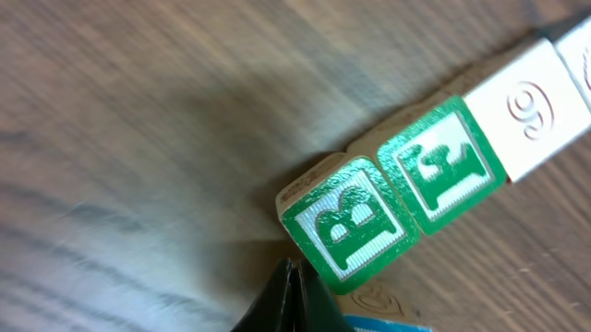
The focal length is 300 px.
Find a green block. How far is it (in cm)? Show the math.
Position in the image: (438, 160)
Edges: (400, 194), (485, 136)
Size in the image = sqrt((485 - 400)**2 + (194 - 136)**2) = 103 px
Actual size ~ 2.9 cm
Distance = focal length * actual size / size in the image = 300 * 2.9 / 103 = 8.4 cm
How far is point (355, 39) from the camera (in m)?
0.108
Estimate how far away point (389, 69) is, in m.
0.110
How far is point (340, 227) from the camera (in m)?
0.083
